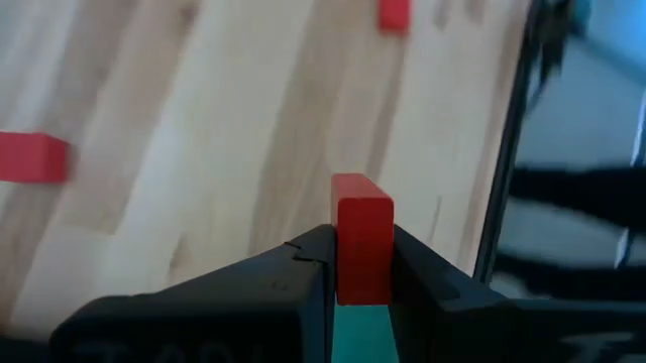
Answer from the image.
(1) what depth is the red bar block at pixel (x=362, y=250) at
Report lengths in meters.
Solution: 0.09
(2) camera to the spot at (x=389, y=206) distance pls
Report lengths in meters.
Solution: 0.09
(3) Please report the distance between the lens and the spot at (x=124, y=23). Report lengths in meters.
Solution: 0.26
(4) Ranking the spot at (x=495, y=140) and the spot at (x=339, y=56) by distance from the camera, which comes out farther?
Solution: spot at (x=495, y=140)
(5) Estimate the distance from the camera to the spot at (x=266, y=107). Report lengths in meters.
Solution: 0.29
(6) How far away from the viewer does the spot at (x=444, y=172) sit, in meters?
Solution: 0.34
